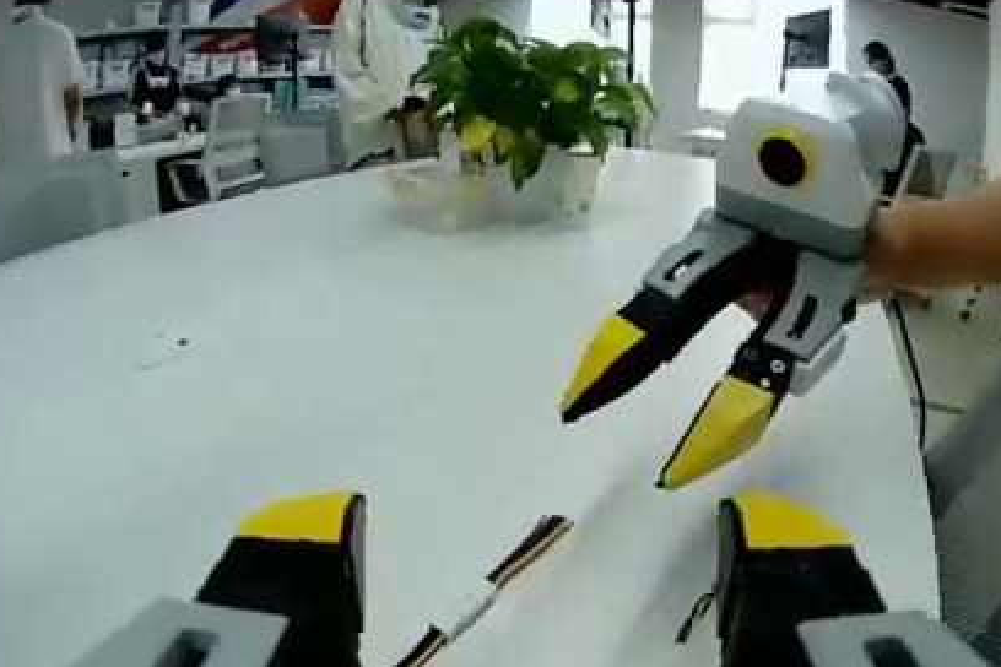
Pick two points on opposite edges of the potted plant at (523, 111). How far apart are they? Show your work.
Physical span ≈ 25.4 cm
Opposite edges: (474, 164), (589, 43)
Apparent span = √((589 - 474)² + (164 - 43)²) = 167 px
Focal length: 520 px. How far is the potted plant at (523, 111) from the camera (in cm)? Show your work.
Depth = focal length · physical span / apparent span = 520 · 25.4 / 167 = 79.1 cm
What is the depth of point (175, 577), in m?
0.170
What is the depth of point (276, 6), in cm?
457.7
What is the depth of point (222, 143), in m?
2.515
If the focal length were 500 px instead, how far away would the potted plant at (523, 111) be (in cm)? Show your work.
Depth = focal length · physical span / apparent span = 500 · 25.4 / 167 = 76.0 cm
